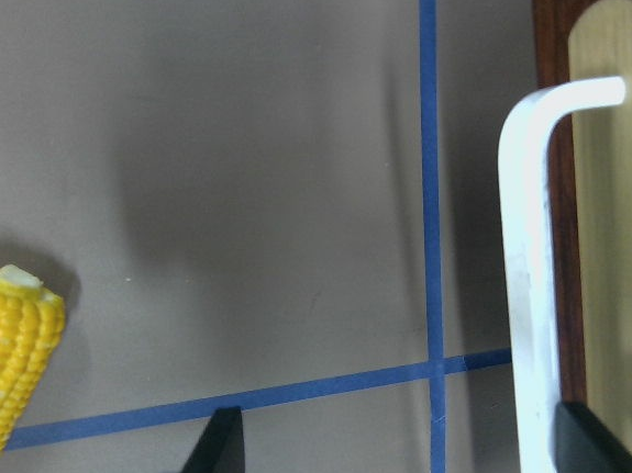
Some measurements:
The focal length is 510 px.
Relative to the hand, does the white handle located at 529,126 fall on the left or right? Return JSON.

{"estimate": "right"}

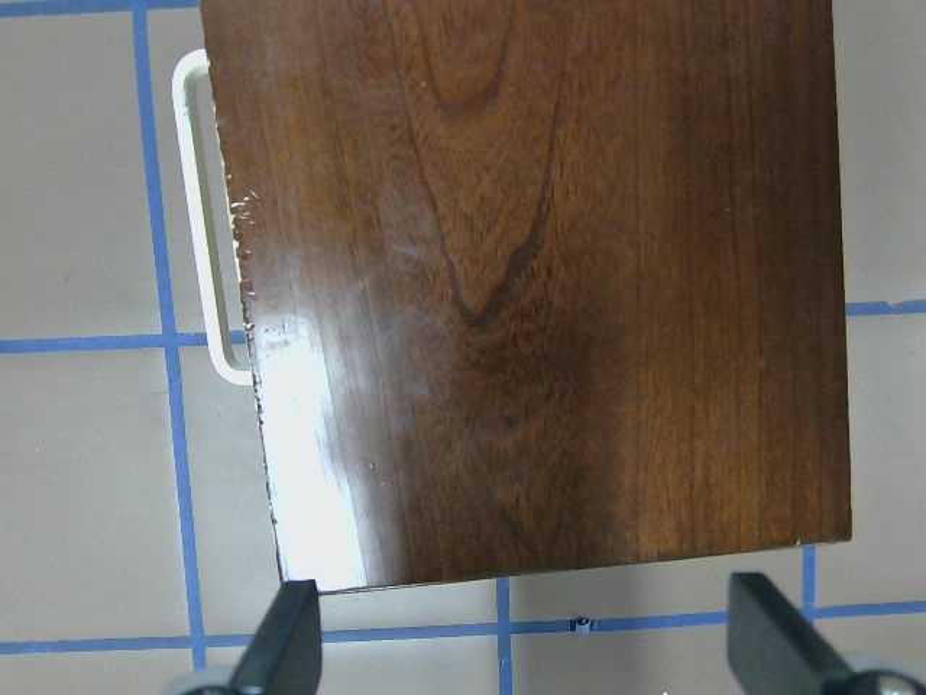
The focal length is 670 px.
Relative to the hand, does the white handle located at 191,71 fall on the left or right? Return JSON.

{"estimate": "left"}

